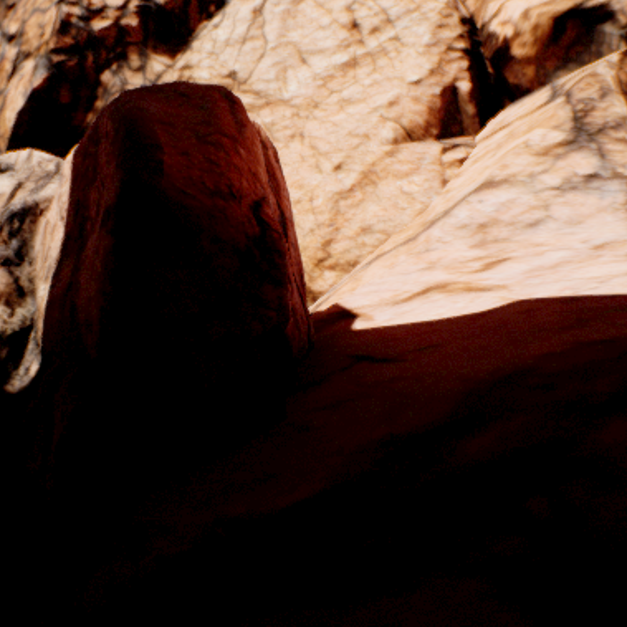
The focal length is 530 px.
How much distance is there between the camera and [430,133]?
51.1ft

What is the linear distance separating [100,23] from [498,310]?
17.5 m

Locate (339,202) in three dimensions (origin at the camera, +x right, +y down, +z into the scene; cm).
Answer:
(57, -266, 1294)

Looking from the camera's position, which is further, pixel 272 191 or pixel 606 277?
pixel 606 277

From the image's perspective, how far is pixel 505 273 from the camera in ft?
23.7

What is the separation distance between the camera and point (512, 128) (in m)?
13.8

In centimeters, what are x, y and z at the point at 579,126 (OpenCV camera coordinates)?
(527, -379, 1170)

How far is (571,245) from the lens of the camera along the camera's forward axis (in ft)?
27.2

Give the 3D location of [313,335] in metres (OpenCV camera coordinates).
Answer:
(-0.03, 0.26, 6.51)

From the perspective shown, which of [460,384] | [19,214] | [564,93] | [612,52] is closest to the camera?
[460,384]

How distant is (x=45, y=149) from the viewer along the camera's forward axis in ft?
53.9

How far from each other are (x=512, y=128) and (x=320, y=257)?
19.4 feet

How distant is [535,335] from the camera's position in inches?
197

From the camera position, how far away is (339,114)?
15.7 m

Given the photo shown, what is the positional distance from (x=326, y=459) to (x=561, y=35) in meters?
15.5

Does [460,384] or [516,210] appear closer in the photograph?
[460,384]

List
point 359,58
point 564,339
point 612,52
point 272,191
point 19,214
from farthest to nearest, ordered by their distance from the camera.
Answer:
point 359,58
point 612,52
point 19,214
point 272,191
point 564,339

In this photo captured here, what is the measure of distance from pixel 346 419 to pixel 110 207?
8.50 feet

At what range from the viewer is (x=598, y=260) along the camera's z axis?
23.5ft

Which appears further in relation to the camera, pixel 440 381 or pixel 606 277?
pixel 606 277

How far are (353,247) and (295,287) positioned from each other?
6.53m

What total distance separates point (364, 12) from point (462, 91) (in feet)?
16.7

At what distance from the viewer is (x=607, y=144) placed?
11209mm
